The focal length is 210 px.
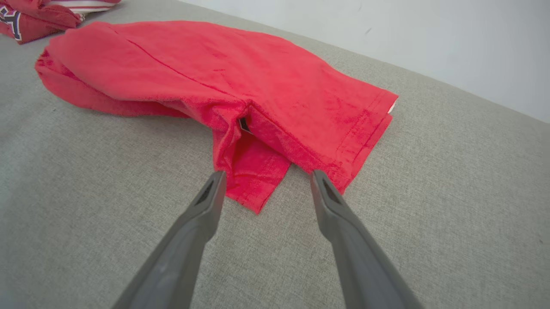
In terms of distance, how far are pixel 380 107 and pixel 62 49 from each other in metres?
0.28

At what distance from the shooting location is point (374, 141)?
0.19m

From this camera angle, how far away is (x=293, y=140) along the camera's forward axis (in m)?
0.15

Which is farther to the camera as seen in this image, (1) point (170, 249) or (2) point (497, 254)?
(2) point (497, 254)

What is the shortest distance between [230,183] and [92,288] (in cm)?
10.9

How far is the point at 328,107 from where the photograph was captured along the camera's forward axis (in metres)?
0.19

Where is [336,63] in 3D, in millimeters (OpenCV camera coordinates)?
(86, -123, 290)

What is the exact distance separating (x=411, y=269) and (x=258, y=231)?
0.11m

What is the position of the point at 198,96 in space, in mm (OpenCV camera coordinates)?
(-46, -35, 130)

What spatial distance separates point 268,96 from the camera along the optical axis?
151 millimetres

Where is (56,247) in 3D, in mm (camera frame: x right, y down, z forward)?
(-151, 66, 139)

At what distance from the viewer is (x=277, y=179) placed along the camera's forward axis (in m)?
0.16

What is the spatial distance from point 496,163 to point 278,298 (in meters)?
0.25

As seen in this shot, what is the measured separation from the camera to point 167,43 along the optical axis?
0.18 metres

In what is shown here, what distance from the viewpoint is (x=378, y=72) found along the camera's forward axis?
0.29m

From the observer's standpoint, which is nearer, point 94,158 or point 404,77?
point 94,158

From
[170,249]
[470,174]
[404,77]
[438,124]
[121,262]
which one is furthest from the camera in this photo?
[404,77]

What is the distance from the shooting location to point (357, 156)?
18.2 centimetres

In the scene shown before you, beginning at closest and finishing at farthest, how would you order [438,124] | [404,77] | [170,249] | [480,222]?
[170,249], [480,222], [438,124], [404,77]

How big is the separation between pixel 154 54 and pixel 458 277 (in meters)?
0.28

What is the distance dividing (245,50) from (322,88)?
0.08m

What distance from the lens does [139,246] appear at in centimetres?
14.2

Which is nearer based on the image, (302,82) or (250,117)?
(250,117)
